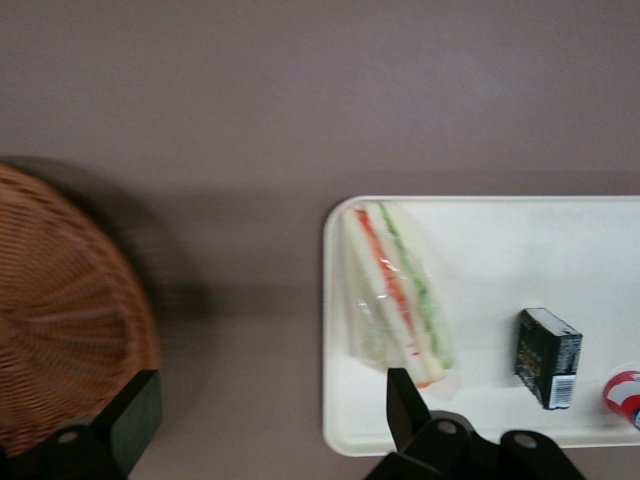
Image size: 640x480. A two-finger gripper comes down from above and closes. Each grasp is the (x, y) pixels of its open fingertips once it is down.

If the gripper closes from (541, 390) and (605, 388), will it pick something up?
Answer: No

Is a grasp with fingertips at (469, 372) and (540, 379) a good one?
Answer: No

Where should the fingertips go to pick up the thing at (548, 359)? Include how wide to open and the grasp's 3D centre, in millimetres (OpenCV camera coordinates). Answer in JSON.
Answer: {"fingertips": [[529, 395], [551, 310]], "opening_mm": 87, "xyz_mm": [197, 99, 349]}

